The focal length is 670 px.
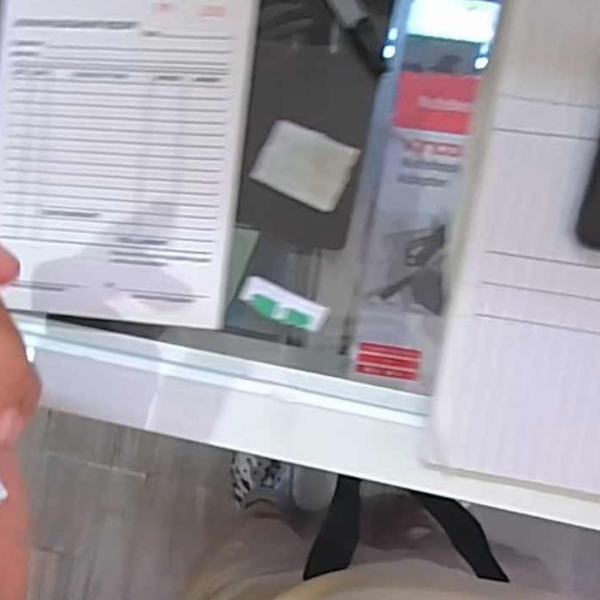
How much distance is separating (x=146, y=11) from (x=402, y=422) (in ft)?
0.646

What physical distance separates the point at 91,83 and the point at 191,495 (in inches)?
44.97

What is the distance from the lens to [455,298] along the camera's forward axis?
0.274m

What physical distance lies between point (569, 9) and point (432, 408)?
0.154 meters

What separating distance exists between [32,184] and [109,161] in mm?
35

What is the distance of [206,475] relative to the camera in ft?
4.288

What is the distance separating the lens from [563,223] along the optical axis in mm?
276

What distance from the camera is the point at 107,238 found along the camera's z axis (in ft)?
0.916

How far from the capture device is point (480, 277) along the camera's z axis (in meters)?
0.273

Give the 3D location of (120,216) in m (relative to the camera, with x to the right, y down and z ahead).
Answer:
(-0.076, -0.034, 0.281)

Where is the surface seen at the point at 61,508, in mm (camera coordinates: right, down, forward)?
(-509, 443, 1329)

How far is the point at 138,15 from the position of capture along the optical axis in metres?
0.288

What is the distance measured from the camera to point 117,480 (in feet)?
4.337

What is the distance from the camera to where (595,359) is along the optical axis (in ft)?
0.889

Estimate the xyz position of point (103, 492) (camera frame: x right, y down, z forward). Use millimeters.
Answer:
(-414, 405, 1326)

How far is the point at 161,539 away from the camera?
1303 mm

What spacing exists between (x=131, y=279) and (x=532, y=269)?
15.8 centimetres
